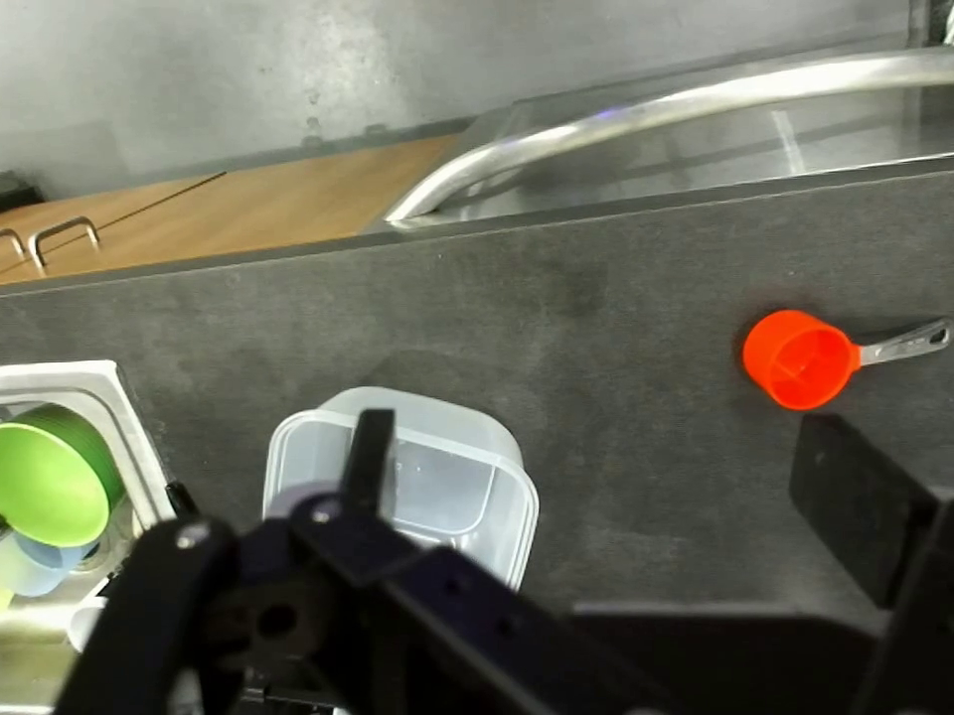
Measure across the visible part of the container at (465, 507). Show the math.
True span ≈ 16.9 cm
Opposite edges: (274, 434), (537, 512)
Apparent span = √((537 − 274)² + (512 − 434)²) = 274 px
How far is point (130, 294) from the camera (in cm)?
53.3
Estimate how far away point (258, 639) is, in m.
0.111
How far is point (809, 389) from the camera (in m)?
0.434
